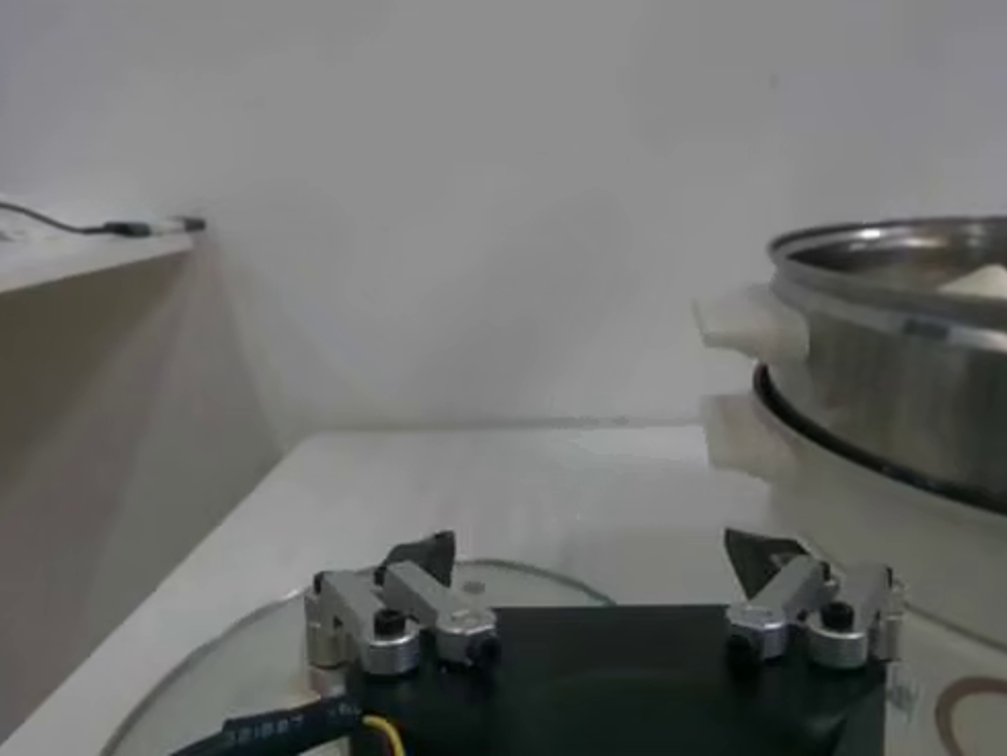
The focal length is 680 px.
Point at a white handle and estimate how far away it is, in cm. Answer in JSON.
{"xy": [749, 323], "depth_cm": 30.3}
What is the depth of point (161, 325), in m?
0.723
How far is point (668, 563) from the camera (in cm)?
47.7
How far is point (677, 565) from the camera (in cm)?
47.4
